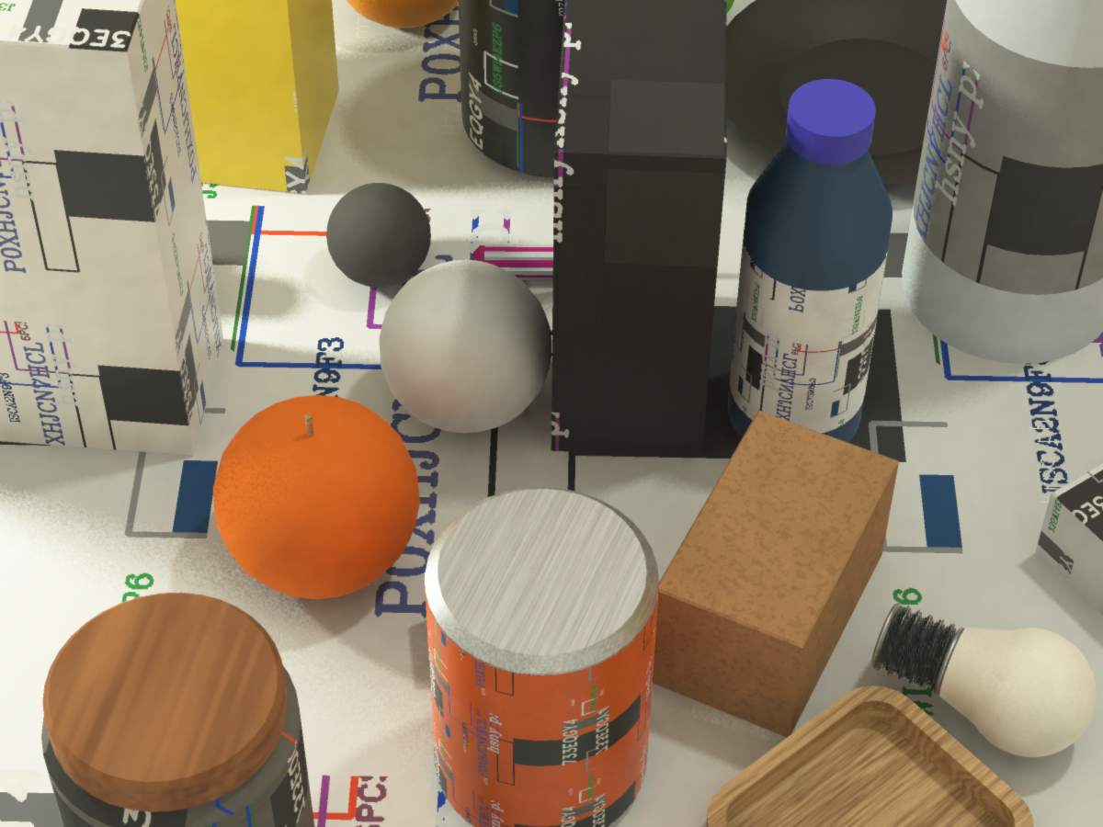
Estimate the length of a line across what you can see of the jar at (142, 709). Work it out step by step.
Actual size ≈ 7.6 cm
Edge pixels: (43, 709), (299, 709)
Apparent size = 299 - 43 = 256 px
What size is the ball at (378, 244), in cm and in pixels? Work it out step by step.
Actual size ≈ 4.2 cm
Edge pixels: (378, 183), (378, 287)
Apparent size = 287 - 183 = 104 px
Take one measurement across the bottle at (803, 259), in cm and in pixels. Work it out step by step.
Actual size ≈ 5.2 cm
Edge pixels: (742, 253), (884, 268)
Apparent size = √((884 - 742)² + (268 - 253)²) = 143 px
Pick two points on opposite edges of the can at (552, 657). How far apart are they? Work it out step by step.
Actual size ≈ 7.2 cm
Edge pixels: (429, 657), (653, 657)
Apparent size = 653 - 429 = 224 px
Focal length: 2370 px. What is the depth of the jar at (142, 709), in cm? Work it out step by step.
Depth = focal length · actual size / apparent size = 2370 · 7.6 / 256 = 70.4 cm
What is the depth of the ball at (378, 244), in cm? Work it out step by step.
Depth = focal length · actual size / apparent size = 2370 · 4.2 / 104 = 95.7 cm
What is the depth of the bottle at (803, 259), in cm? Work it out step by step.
Depth = focal length · actual size / apparent size = 2370 · 5.2 / 143 = 86.2 cm
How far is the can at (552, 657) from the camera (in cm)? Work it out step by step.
Depth = focal length · actual size / apparent size = 2370 · 7.2 / 224 = 76.2 cm
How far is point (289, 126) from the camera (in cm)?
98.8
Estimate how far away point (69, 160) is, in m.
0.806
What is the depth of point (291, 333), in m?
0.963
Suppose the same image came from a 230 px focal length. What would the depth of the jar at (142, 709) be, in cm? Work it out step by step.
Depth = focal length · actual size / apparent size = 230 · 7.6 / 256 = 6.8 cm
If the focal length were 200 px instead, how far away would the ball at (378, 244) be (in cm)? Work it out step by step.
Depth = focal length · actual size / apparent size = 200 · 4.2 / 104 = 8.1 cm
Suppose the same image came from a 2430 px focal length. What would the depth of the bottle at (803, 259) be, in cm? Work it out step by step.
Depth = focal length · actual size / apparent size = 2430 · 5.2 / 143 = 88.4 cm
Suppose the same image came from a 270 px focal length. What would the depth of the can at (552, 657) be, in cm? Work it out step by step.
Depth = focal length · actual size / apparent size = 270 · 7.2 / 224 = 8.7 cm
